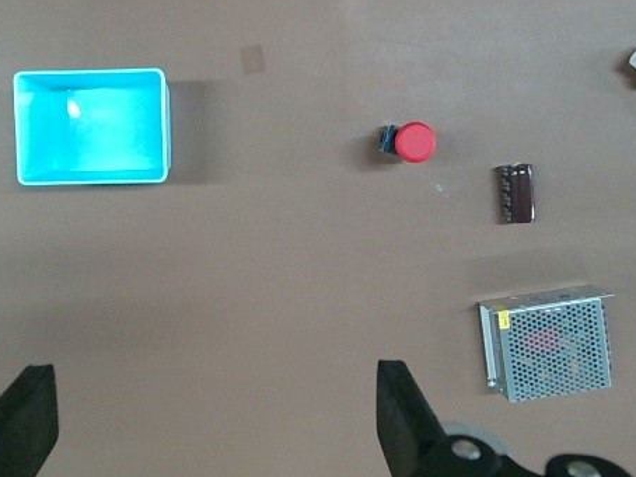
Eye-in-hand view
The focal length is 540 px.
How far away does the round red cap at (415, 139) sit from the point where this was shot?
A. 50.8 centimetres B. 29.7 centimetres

A

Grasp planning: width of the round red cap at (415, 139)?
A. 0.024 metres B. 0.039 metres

B

